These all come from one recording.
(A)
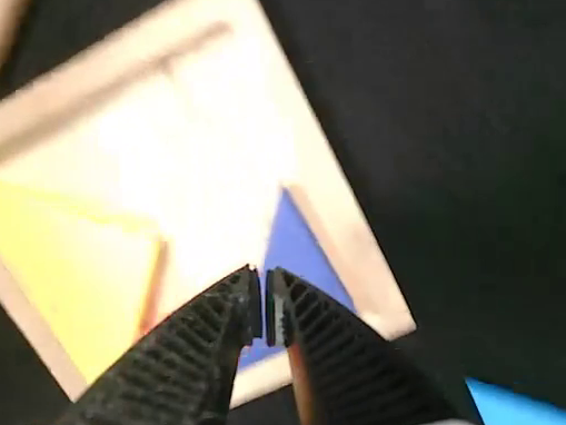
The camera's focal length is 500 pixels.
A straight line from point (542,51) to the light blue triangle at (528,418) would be 12cm long.
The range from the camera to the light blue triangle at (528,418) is 18cm.
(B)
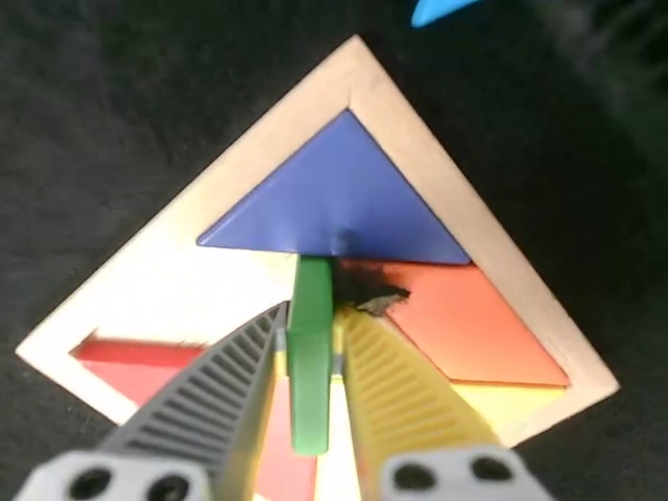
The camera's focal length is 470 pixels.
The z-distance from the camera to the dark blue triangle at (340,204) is 12cm.
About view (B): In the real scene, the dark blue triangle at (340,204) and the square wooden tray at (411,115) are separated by 3cm, point to point.
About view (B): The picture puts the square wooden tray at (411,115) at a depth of 10cm.
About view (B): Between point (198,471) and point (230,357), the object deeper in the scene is point (230,357).
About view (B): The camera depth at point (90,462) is 7cm.
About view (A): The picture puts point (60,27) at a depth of 16cm.
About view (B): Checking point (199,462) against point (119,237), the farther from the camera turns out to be point (119,237).
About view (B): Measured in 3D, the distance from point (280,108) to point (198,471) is 7cm.
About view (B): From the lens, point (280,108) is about 10cm away.
